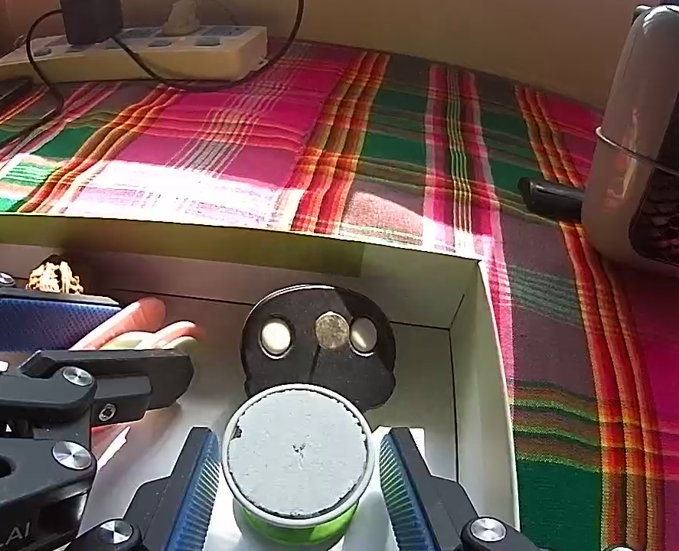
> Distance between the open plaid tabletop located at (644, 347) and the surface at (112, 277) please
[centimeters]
I get 22.2 centimeters.
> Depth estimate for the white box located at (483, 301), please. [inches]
5.3 inches or so.
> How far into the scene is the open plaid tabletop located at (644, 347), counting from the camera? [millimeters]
That's 176 millimeters.
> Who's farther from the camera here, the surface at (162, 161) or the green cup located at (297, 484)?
The farther one is the surface at (162, 161).
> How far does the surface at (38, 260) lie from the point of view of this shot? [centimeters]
The surface at (38, 260) sits about 15.4 centimeters away.
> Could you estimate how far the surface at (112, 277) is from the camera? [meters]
Approximately 0.161 meters.
